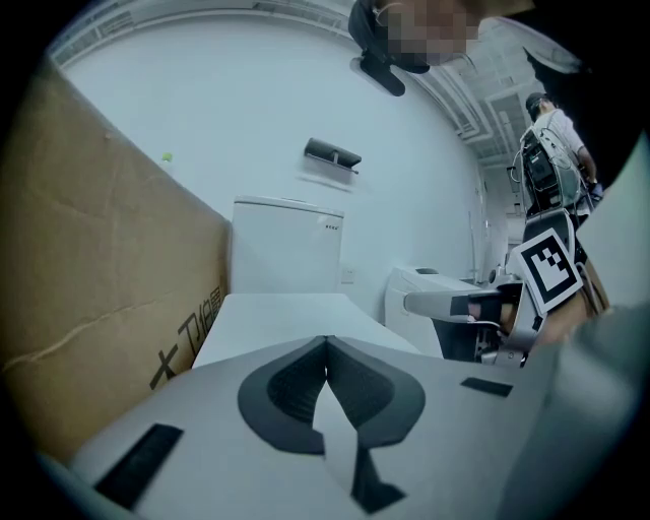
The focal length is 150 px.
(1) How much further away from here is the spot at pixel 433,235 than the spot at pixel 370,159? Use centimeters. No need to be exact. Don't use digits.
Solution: Thirty-three centimetres
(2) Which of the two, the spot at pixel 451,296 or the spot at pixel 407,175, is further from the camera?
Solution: The spot at pixel 407,175
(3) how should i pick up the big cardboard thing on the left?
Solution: with two hands, supporting it from below
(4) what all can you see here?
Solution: a cardboard box, white box-like units, a dark fixture on a white wall, a black and white square marker, dark gripper jaws and a couple of people in caps.
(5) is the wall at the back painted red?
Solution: no, it's white
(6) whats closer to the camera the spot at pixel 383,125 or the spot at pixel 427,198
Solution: The spot at pixel 383,125
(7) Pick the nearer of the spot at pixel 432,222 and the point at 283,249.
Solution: The point at 283,249
